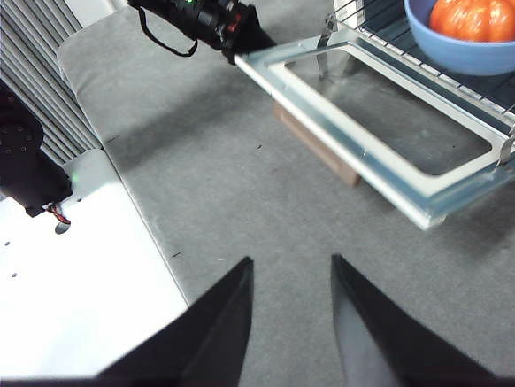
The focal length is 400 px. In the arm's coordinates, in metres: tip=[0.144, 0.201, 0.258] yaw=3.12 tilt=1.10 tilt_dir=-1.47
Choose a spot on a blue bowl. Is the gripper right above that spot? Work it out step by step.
Blue bowl: pixel (482, 46)
Spot straight below the gripper: below the image
Gap right in the image ≈ 0.125 m
Gap up in the image ≈ 0.203 m
Image right, in the arm's axes = (cos(yaw), sin(yaw)) = (cos(3.12), sin(3.12)) = (-1.000, 0.022)
Image up, in the arm's axes = (-sin(yaw), cos(yaw)) = (-0.022, -1.000)
Move = gap right × image right + gap up × image up = 0.125 × (-1.000, 0.022) + 0.203 × (-0.022, -1.000) = (-0.129, -0.200) m
Goal = tip + move = (0.144, 0.201) + (-0.129, -0.200) = (0.015, 0.001) m
Distance to move = √((-0.129)² + (-0.200)²) = 0.238 m
Lined up (within 0.02 m)? 0.238 ≥ 0.02, so no
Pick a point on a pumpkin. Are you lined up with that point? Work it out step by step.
Pumpkin: pixel (486, 8)
Spot straight below the gripper: below the image
Gap right in the image ≈ 0.141 m
Gap up in the image ≈ 0.251 m
Image right, in the arm's axes = (cos(yaw), sin(yaw)) = (cos(3.12), sin(3.12)) = (-1.000, 0.022)
Image up, in the arm's axes = (-sin(yaw), cos(yaw)) = (-0.022, -1.000)
Move = gap right × image right + gap up × image up = 0.141 × (-1.000, 0.022) + 0.251 × (-0.022, -1.000) = (-0.147, -0.248) m
Goal = tip + move = (0.144, 0.201) + (-0.147, -0.248) = (-0.003, -0.047) m
Distance to move = √((-0.147)² + (-0.248)²) = 0.288 m
Lined up (within 0.02 m)? 0.288 ≥ 0.02, so no
